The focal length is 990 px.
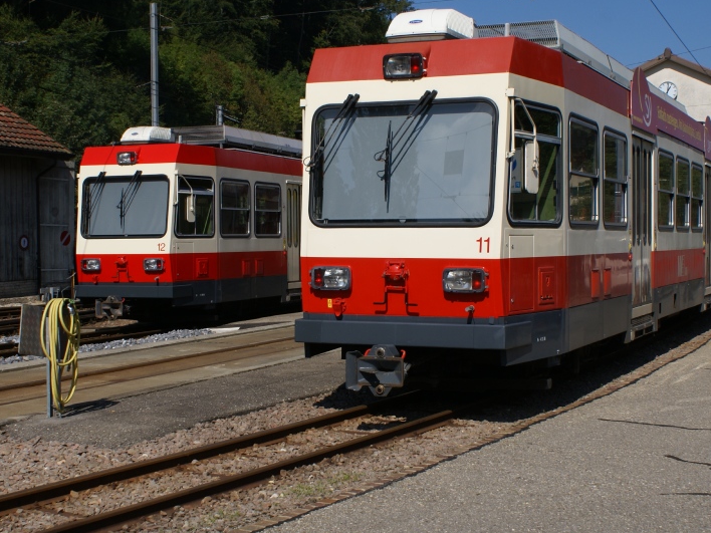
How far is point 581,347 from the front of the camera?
1027 centimetres

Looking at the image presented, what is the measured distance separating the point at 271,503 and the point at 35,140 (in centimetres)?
2025

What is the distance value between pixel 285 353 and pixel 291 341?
1509 mm

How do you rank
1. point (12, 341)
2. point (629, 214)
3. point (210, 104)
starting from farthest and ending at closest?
point (210, 104) > point (12, 341) > point (629, 214)

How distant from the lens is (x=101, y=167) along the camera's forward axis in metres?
16.5

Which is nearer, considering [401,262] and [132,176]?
[401,262]

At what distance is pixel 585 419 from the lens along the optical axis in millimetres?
8936

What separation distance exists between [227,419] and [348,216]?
2.21 meters

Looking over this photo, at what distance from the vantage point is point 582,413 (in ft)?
30.3

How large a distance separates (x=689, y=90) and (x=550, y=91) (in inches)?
1747

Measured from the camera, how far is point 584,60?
32.4 feet

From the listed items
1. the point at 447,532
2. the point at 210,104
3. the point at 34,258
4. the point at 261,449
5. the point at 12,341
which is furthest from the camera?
the point at 210,104

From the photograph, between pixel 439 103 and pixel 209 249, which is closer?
pixel 439 103

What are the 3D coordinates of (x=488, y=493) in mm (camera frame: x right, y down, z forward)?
(859, 1465, 6366)

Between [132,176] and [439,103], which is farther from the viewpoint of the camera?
[132,176]

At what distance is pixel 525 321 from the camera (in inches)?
328

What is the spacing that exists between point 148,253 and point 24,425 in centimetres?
760

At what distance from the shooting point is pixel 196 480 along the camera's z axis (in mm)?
6926

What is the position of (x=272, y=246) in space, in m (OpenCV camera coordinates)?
(-1.60, -0.39, 19.12)

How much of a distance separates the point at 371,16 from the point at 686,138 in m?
45.1

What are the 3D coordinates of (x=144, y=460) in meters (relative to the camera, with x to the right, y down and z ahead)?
(-1.59, 1.46, 7.49)

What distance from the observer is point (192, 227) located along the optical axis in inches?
653

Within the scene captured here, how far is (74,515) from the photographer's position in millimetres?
6115
